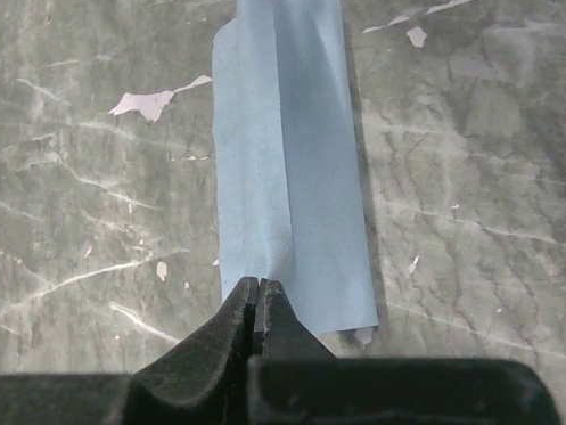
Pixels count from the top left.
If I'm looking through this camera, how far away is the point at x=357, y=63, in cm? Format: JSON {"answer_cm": 20}
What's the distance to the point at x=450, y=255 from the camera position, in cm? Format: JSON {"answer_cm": 17}
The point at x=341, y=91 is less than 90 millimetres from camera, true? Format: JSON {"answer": false}
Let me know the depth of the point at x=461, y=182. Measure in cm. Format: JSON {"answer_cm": 17}
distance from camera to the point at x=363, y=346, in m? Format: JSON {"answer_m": 0.17}
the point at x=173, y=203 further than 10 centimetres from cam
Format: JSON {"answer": true}
